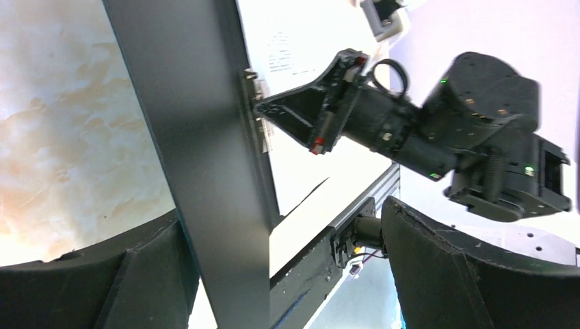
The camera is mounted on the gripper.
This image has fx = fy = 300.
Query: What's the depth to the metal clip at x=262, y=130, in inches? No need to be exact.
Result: Approx. 14 inches.
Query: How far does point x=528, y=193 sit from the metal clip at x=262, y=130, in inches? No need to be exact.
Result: Approx. 11 inches.
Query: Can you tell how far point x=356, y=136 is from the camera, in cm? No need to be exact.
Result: Approx. 29 centimetres.
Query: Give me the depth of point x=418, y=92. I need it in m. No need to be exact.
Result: Approx. 0.76 metres.
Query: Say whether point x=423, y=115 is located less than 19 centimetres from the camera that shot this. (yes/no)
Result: No.
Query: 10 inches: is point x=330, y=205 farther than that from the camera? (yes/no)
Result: Yes.
